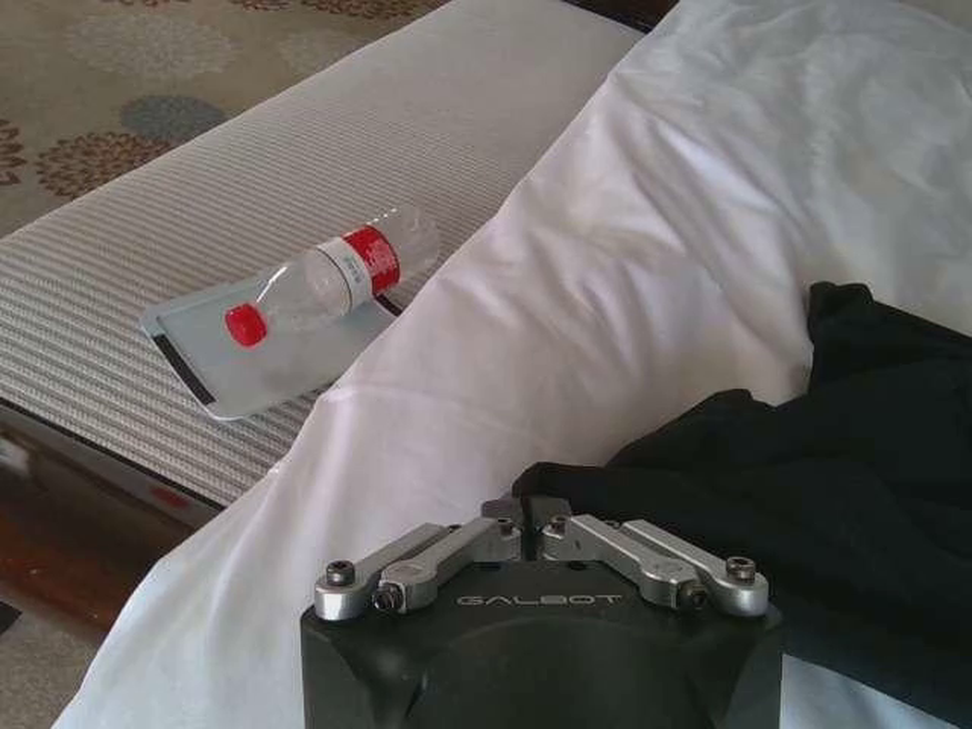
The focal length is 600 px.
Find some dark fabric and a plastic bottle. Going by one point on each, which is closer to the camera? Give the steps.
Dark fabric: at (839, 486), depth ≈ 24.4 cm
Plastic bottle: at (339, 274), depth ≈ 49.5 cm
Comparison: 24.4 < 49.5
Closer to the camera: dark fabric
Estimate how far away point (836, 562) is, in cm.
22.5
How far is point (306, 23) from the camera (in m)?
2.024
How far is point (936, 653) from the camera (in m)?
0.206
